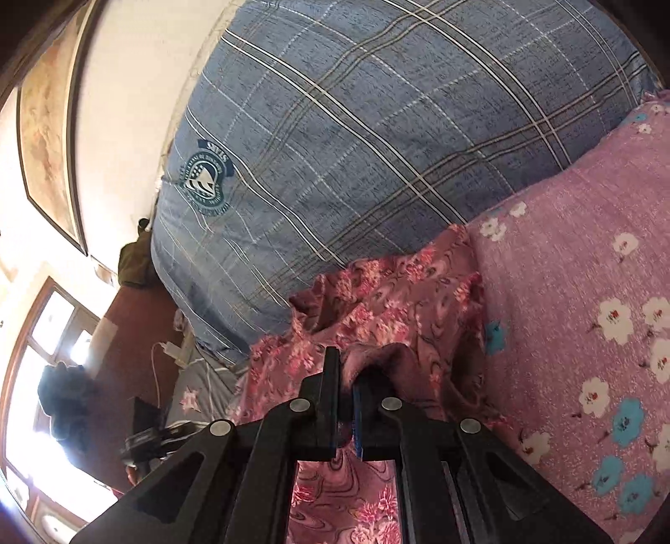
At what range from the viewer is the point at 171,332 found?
0.76 m

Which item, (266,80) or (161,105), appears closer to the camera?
(266,80)

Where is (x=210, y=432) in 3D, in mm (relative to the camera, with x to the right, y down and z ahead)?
(-39, 44, 61)

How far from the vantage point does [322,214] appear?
329mm

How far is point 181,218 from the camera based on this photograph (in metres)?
0.46

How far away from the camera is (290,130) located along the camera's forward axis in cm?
27.4

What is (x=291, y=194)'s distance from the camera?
1.095ft

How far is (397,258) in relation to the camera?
0.998 feet

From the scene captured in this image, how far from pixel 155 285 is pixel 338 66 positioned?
961mm

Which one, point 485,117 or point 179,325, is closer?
point 485,117

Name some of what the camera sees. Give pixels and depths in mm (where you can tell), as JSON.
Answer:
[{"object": "big blue plaid quilt", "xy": [377, 146], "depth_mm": 252}, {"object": "purple sheet", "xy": [586, 293]}]

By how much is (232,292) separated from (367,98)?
450 mm

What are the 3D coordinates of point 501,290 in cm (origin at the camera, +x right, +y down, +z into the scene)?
(11.6, 0.3, 15.8)

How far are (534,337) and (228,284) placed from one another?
0.52 metres

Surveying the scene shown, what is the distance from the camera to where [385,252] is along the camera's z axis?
0.32 meters

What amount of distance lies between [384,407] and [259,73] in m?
0.37

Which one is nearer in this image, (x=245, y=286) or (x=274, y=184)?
(x=274, y=184)

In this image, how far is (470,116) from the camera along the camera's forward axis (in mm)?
200
